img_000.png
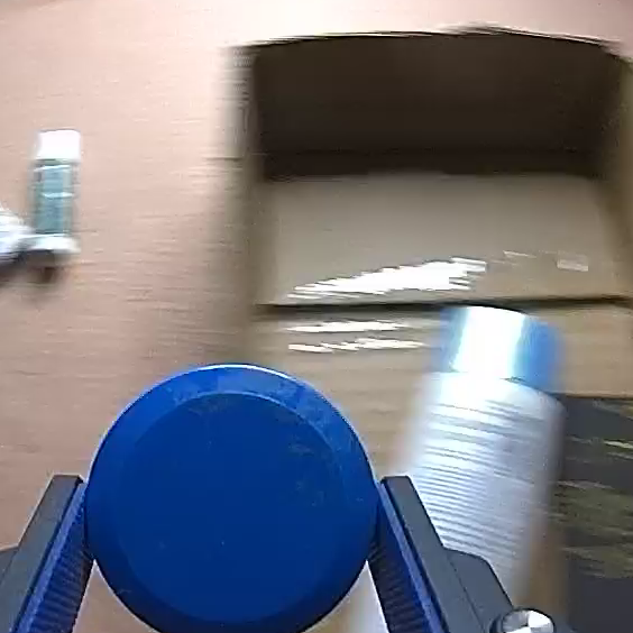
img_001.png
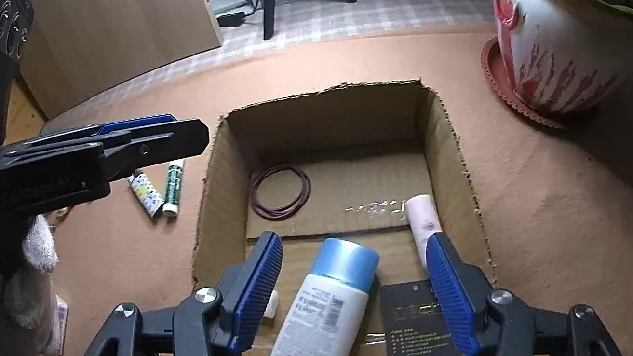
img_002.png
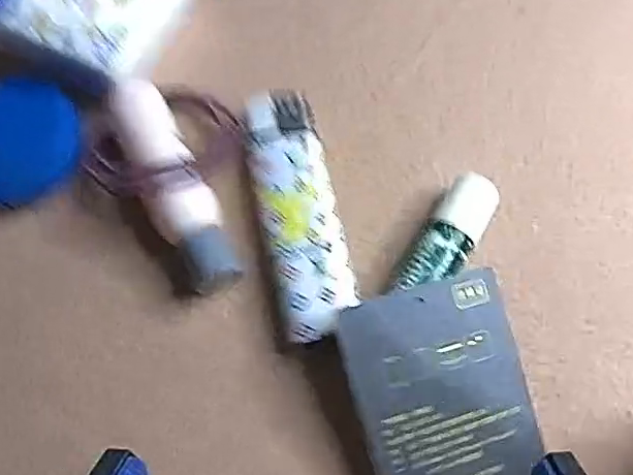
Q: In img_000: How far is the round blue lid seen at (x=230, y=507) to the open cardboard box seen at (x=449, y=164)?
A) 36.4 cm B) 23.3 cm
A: B) 23.3 cm
